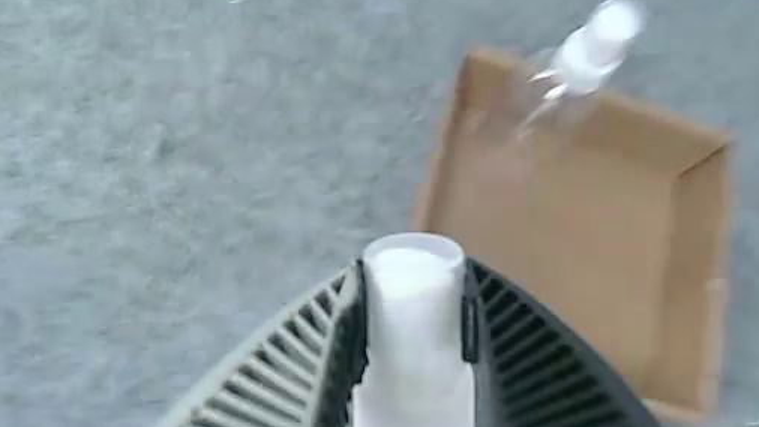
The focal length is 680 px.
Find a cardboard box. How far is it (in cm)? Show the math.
Location: (695, 282)
Edges: (428, 180), (724, 285)
Span in pixels = √((724 - 428)² + (285 - 180)²) = 314 px
Actual span ≈ 15.4 cm
Distance from the camera = focal length · actual span / span in pixels = 680 · 15.4 / 314 = 33.4 cm
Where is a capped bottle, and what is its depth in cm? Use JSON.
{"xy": [581, 65], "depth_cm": 28.4}
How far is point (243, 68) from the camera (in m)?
0.317
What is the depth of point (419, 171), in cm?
33.6
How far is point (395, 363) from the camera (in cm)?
13.2
